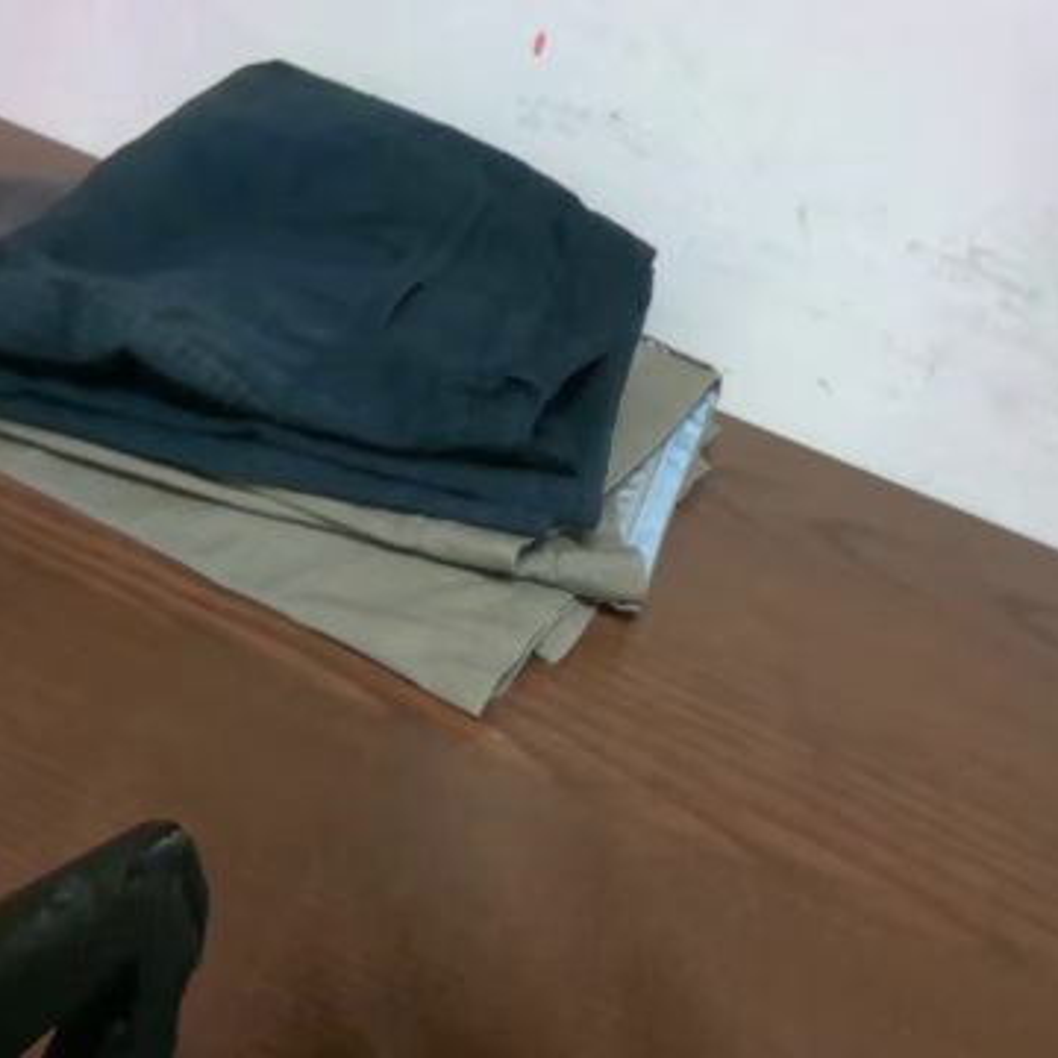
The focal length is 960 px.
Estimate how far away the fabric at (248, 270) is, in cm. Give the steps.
Real size ≈ 25.1 cm
Edge pixels: (45, 214), (623, 374)
Size in the image = √((623 - 45)² + (374 - 214)²) = 600 px
Distance from the camera = focal length · real size / size in the image = 960 · 25.1 / 600 = 40.2 cm
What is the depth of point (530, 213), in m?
0.496
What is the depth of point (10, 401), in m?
0.348
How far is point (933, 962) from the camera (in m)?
0.314
